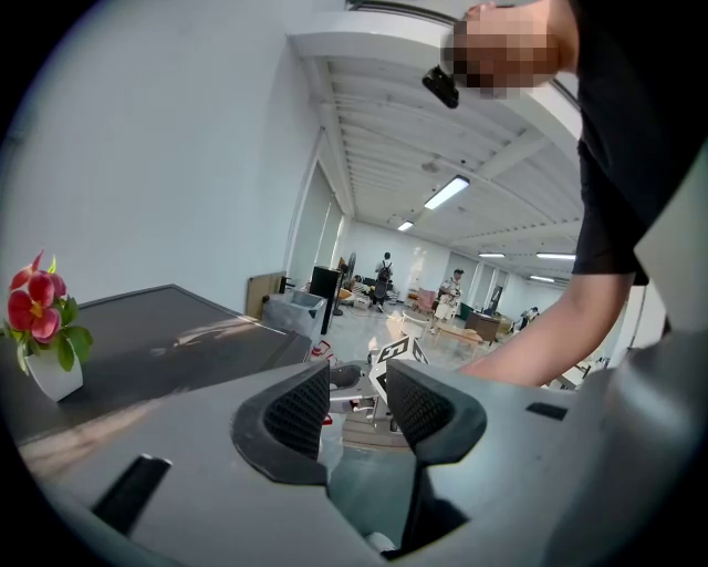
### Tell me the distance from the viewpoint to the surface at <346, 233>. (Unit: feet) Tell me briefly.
It's 16.0 ft away.

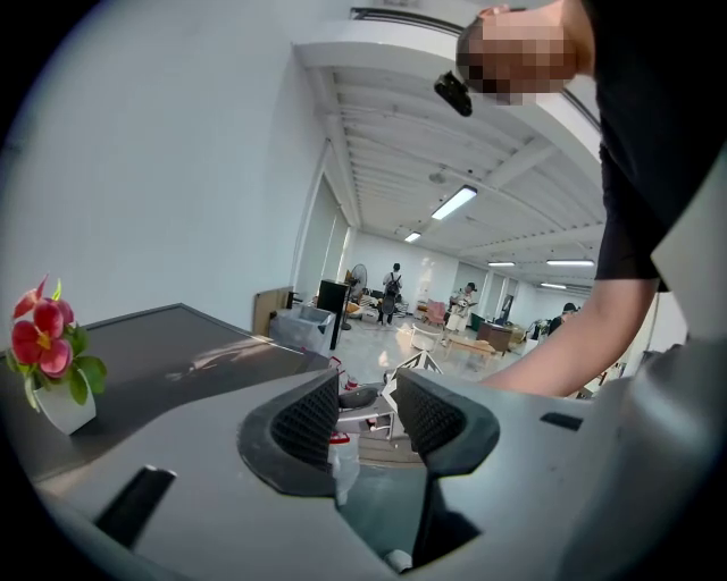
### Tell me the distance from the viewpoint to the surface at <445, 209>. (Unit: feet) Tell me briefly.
It's 7.9 ft away.

